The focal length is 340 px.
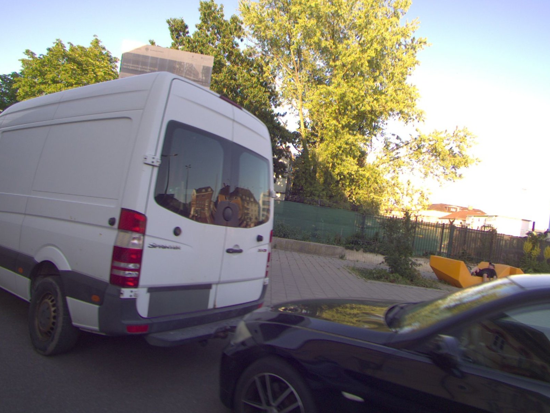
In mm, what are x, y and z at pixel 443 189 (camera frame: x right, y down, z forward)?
(15751, -1496, 31004)

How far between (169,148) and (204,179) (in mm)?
1923

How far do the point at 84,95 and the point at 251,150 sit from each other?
5.81 ft

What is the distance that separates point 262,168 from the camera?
4129mm

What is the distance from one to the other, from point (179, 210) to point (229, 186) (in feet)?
1.81

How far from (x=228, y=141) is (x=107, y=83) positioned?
1.30 m

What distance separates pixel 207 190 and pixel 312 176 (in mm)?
26285

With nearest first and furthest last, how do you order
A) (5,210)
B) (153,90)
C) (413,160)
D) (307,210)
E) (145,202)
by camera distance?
(145,202) < (153,90) < (5,210) < (307,210) < (413,160)

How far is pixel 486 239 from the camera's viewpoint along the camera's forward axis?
17.7m

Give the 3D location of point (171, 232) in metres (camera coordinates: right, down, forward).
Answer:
(-0.86, 0.21, 2.86)

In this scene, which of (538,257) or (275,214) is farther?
(538,257)

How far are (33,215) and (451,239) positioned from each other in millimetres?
19041

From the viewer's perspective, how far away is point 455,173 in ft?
99.4

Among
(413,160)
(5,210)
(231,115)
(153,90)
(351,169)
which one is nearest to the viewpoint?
(153,90)

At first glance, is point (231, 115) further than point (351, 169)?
No

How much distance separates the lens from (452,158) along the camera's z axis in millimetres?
29129

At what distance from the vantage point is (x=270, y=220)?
4.03m

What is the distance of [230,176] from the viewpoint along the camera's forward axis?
10.9 ft

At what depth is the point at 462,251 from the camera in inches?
615

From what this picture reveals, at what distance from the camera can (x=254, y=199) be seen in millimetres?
4205

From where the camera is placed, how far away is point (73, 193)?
3.22 meters

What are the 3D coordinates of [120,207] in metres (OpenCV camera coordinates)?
(-1.22, 0.01, 2.75)

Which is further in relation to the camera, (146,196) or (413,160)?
(413,160)
